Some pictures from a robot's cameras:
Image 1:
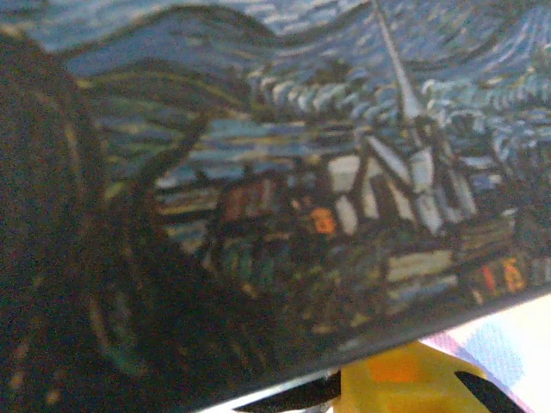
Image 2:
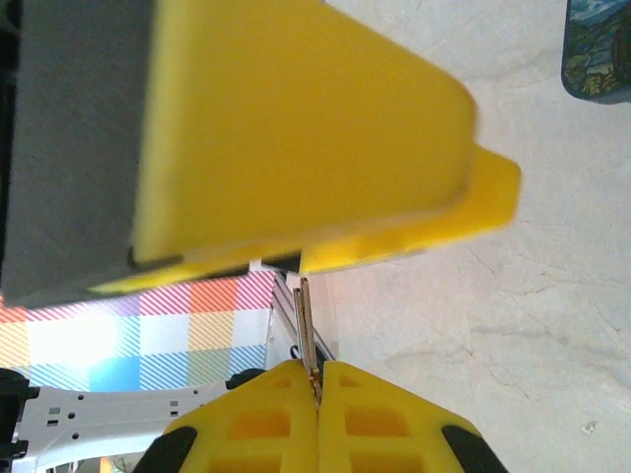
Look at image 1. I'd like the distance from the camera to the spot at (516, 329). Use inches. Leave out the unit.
20.8

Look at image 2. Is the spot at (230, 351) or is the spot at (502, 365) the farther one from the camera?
spot at (230, 351)

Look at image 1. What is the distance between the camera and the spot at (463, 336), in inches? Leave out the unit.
23.2

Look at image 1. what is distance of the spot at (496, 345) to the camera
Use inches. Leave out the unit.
21.6

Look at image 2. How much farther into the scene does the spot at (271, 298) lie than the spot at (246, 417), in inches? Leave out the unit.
28.4

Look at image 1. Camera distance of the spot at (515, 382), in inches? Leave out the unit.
20.7

